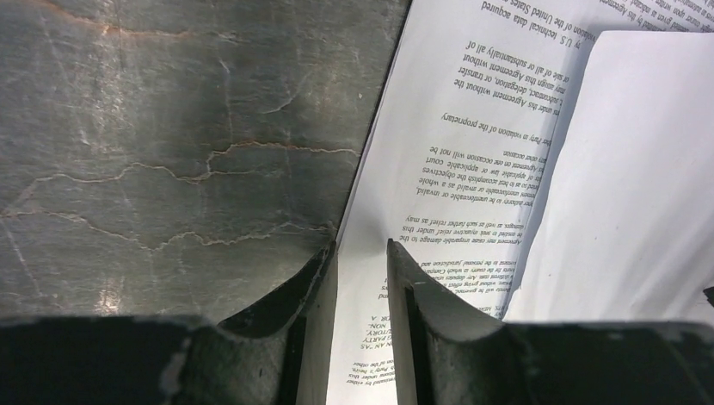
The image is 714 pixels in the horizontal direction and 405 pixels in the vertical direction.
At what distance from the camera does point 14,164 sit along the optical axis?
0.103m

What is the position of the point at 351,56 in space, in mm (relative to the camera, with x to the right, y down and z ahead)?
(-2, -46, 119)

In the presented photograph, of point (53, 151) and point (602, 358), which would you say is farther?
point (53, 151)

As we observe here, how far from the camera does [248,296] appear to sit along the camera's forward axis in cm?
14.8

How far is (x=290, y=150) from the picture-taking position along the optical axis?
12.7cm

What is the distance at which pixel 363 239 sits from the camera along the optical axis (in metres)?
0.153

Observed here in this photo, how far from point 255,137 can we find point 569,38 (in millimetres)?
124

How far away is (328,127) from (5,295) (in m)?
0.114

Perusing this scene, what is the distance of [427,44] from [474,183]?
0.063m

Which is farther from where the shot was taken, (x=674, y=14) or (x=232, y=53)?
(x=674, y=14)

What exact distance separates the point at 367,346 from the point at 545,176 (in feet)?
0.388

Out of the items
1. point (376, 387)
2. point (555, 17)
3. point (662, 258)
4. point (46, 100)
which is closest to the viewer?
point (46, 100)

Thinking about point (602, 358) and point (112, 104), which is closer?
point (602, 358)

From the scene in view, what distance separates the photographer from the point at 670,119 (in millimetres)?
180

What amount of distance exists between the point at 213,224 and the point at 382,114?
0.070m

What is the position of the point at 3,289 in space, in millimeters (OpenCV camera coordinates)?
(-109, 27, 117)

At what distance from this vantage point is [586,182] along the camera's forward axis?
181 mm

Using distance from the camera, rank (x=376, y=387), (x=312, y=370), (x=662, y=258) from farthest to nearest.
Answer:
(x=662, y=258) > (x=376, y=387) > (x=312, y=370)

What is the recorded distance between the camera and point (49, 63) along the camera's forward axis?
95mm

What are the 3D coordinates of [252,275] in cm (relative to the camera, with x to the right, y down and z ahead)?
(-4.0, 2.8, 14.4)

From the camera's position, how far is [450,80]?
0.134m

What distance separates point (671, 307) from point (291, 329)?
1.097ft

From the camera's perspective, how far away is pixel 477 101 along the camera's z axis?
14.1cm
